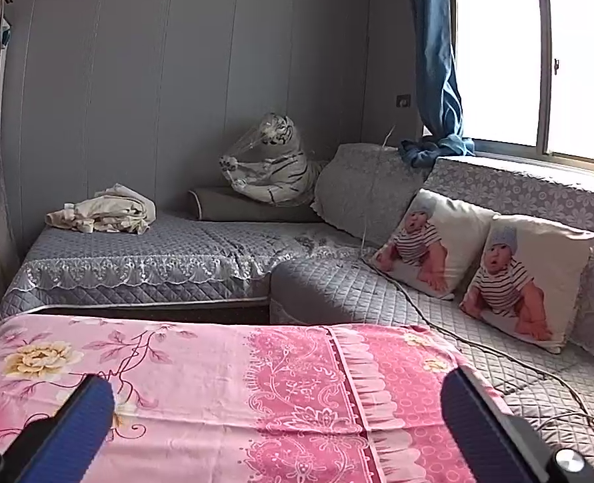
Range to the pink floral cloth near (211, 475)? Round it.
approx. 0.3 meters
